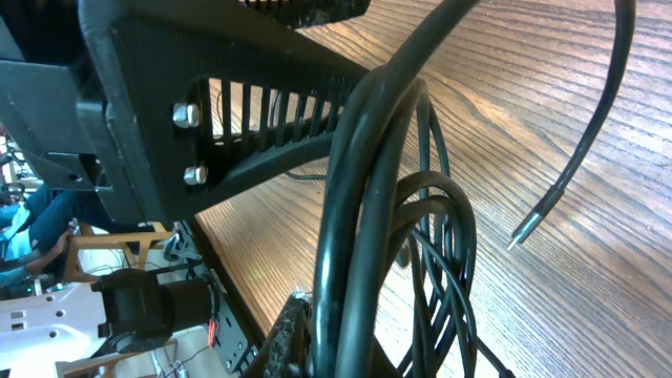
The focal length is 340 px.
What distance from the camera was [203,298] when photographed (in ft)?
1.462

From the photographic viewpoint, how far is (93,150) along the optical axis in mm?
75

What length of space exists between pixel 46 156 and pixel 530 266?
27.2 cm

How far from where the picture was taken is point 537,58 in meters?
0.243

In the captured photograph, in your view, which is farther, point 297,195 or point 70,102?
point 297,195

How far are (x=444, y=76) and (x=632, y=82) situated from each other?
12.4cm

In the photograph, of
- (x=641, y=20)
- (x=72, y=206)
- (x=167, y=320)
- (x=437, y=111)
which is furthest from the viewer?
(x=72, y=206)

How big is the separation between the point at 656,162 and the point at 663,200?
22 mm

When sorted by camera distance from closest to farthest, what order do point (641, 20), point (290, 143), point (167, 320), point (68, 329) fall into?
point (290, 143) → point (641, 20) → point (68, 329) → point (167, 320)

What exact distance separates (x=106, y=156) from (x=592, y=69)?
0.898 ft

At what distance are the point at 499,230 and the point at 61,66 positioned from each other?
266mm

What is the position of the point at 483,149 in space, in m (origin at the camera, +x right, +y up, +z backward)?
(0.117, 0.029, -0.265)

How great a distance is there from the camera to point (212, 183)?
0.316 ft

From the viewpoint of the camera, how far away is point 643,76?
20.5 cm

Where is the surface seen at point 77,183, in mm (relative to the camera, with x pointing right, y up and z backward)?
(-70, 1, -93)

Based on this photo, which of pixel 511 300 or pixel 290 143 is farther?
pixel 511 300

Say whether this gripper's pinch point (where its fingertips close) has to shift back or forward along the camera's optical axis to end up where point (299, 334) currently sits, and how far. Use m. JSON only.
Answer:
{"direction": "back", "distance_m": 0.026}

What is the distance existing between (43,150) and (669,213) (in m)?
0.290

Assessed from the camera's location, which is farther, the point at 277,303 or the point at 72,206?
the point at 72,206

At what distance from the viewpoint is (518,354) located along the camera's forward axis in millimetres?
244

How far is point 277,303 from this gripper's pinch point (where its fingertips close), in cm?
34.7

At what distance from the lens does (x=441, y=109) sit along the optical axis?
28.8 cm

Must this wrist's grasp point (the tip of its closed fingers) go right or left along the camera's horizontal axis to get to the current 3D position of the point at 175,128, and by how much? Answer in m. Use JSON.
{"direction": "left", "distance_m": 0.035}

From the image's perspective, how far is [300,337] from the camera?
0.225 feet

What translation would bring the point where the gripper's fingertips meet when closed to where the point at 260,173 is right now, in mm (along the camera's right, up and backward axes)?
(-21, 39, -6)

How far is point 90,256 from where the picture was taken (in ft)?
5.627

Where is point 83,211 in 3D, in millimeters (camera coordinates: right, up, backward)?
(-1186, -117, -1606)
